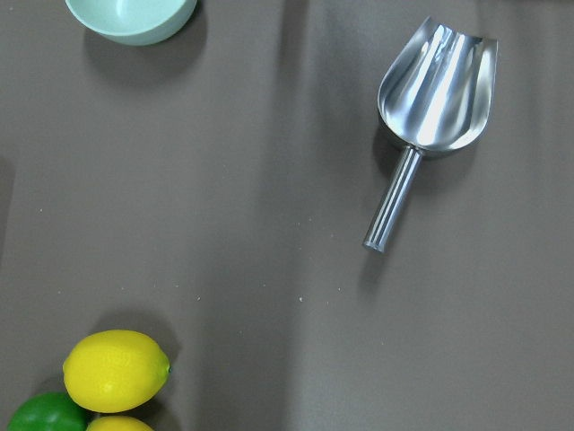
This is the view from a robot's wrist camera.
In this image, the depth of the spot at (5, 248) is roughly 42cm.
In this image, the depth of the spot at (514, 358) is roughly 36cm.
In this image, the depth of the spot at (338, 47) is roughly 42cm.
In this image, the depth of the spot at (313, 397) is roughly 37cm.
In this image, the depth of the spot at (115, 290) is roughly 40cm.
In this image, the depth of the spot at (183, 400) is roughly 38cm.
